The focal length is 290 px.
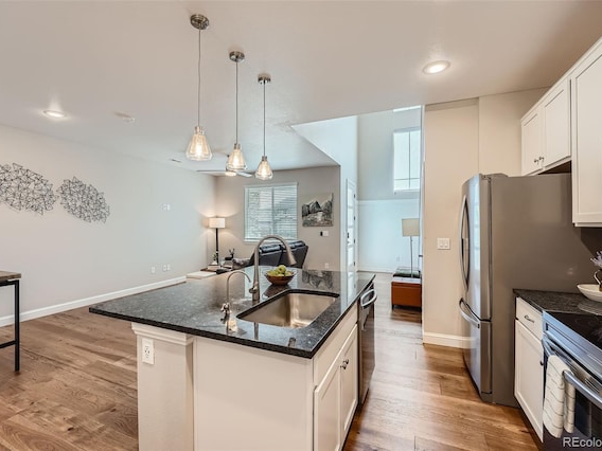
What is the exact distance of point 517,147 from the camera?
282 cm

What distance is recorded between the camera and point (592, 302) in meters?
1.73

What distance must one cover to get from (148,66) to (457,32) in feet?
7.48

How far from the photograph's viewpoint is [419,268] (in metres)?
6.94

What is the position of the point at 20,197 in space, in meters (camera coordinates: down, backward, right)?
(-0.37, -3.67, -3.72)

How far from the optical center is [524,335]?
1902 mm

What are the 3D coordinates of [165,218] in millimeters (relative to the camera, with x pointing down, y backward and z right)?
(-145, -5944, -2861)

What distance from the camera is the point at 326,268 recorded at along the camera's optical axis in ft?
20.9

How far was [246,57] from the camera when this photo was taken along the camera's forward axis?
2146mm

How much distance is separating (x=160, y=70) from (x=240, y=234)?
16.8ft

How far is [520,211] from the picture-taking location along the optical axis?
206cm

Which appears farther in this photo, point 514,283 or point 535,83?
point 535,83

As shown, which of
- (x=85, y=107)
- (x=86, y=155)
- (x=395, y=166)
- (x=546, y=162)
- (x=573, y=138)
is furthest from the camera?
(x=395, y=166)

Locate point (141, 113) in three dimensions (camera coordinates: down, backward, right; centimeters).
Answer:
(-130, -325, -185)

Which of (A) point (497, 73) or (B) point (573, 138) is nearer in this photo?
(B) point (573, 138)

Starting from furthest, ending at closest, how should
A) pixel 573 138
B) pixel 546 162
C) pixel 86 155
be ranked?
pixel 86 155
pixel 546 162
pixel 573 138

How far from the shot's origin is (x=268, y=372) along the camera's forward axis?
119cm

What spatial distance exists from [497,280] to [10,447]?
3.33 m

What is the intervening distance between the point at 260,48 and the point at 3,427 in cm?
308

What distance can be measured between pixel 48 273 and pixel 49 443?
10.3 ft

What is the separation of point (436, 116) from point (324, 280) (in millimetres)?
2187

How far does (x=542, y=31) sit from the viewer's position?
1921 millimetres

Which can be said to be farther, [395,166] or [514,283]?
[395,166]
